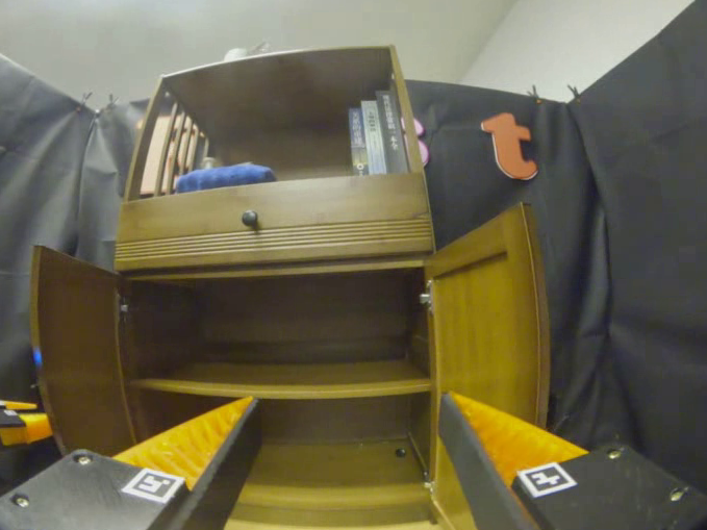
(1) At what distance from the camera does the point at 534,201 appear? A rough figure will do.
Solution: The point at 534,201 sits 37 inches from the camera.
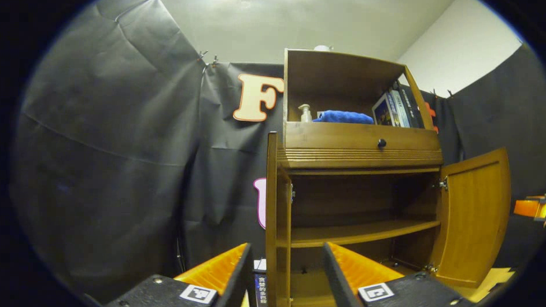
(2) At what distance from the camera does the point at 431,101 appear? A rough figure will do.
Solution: The point at 431,101 sits 37 inches from the camera.
